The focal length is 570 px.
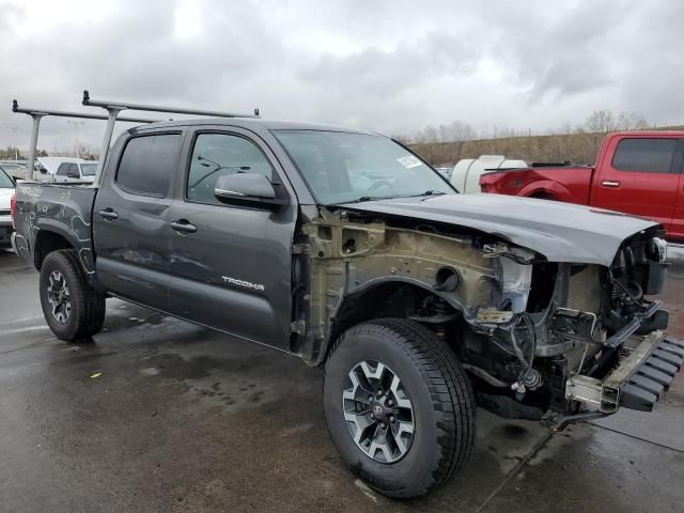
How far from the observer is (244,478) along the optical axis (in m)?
2.97

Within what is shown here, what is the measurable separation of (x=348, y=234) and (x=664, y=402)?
258cm

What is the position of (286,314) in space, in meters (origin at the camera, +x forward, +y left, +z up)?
(3.19, 0.31, -0.33)

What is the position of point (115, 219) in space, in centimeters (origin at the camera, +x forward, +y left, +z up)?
(430, 172, 28)

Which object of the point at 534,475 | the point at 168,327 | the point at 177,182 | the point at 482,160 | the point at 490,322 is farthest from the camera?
the point at 482,160

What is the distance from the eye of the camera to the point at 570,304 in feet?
8.91

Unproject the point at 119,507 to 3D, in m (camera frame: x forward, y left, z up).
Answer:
(2.71, 1.07, -1.20)

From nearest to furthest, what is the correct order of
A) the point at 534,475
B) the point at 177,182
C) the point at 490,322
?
the point at 490,322 < the point at 534,475 < the point at 177,182

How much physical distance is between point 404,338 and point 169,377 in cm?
238

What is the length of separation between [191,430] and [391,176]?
2.08 metres

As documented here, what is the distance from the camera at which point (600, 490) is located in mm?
2863

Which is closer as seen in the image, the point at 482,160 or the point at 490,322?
the point at 490,322

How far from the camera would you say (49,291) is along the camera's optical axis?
5.16 m

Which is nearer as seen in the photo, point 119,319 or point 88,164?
point 119,319

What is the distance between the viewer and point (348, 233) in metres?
3.02

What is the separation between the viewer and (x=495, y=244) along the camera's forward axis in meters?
2.50

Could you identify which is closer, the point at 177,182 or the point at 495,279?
the point at 495,279

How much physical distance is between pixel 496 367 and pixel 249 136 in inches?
78.4

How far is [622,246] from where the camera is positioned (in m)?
2.78

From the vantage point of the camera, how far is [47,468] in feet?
9.98

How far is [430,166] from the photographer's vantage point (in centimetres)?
443

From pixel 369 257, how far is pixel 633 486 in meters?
1.78

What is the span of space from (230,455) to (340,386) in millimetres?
823
